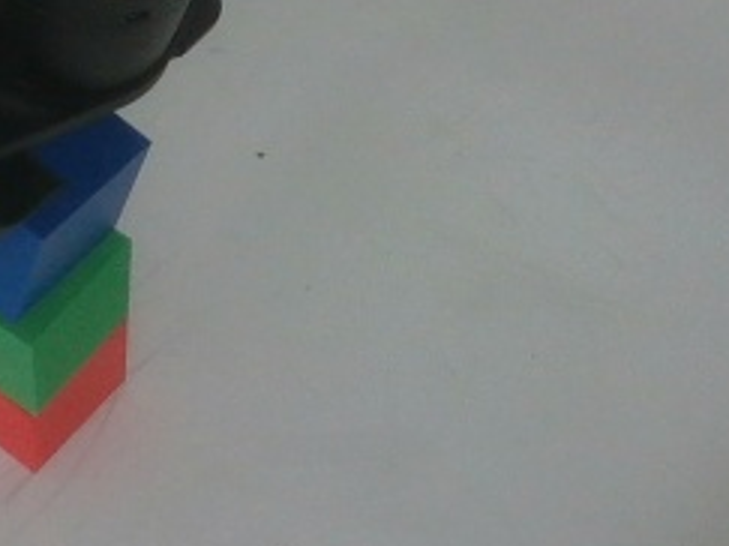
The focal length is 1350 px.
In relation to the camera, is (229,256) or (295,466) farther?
(229,256)

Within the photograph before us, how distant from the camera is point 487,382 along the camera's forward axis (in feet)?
1.780

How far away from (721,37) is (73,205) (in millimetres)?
390

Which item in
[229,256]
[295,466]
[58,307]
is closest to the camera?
[58,307]

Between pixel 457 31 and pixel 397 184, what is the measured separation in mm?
96

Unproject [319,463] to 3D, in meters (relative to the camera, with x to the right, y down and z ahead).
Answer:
(-0.017, 0.073, 0.518)

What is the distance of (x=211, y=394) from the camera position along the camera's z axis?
0.529 m

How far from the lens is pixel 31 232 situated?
1.185 feet

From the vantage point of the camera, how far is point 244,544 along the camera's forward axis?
0.498 meters

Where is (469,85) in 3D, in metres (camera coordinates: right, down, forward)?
(0.048, -0.086, 0.623)

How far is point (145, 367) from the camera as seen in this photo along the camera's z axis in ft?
1.748

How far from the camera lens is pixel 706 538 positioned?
51.6 cm

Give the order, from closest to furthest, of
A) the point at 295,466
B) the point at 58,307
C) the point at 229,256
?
the point at 58,307 < the point at 295,466 < the point at 229,256

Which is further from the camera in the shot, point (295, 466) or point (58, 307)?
point (295, 466)

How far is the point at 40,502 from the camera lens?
49.9 cm

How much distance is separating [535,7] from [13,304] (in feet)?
1.116

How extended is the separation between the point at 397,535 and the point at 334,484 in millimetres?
31

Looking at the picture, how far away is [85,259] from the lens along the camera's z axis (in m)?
0.422

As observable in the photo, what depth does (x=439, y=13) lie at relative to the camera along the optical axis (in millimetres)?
646

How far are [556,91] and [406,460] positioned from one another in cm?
20.1

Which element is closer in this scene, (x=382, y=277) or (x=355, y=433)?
(x=355, y=433)

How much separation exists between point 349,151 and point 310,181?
0.080 ft

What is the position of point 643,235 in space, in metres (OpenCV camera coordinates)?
(0.120, -0.016, 0.588)
